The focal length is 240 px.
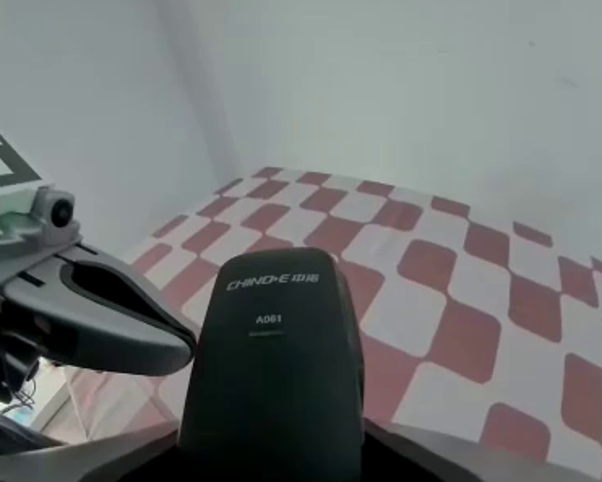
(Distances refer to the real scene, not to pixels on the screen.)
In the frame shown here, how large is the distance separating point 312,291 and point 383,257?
23.1 cm

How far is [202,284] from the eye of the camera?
31.8cm

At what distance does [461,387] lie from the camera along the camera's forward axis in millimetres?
169

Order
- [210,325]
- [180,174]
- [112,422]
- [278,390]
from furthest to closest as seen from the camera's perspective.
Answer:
[180,174], [112,422], [210,325], [278,390]

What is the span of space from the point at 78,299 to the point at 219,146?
1511mm

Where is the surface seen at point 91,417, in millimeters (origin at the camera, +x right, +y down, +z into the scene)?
(-235, 186, 169)

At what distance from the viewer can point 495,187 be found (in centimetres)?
78.0

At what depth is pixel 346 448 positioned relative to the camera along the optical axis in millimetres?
62

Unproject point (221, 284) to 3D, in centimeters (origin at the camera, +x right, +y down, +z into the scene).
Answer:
(-3.7, 2.0, 10.9)

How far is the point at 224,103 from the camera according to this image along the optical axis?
47.90 inches

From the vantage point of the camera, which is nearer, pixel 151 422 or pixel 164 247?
pixel 151 422

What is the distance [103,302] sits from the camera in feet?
0.33

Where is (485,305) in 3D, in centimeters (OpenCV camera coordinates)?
(20.5, 6.1, 23.2)

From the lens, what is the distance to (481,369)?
0.18 m

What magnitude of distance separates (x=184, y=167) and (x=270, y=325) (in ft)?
5.04

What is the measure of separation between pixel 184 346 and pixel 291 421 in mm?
76

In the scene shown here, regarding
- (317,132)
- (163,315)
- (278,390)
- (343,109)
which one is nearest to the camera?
(278,390)

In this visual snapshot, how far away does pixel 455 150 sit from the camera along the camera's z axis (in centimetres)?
80.6

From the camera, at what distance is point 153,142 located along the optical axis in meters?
1.19

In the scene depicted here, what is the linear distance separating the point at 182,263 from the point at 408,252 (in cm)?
33.5

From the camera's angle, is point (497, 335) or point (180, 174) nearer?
point (497, 335)

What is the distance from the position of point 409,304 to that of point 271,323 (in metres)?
0.20

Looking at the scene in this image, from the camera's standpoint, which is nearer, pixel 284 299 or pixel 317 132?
pixel 284 299
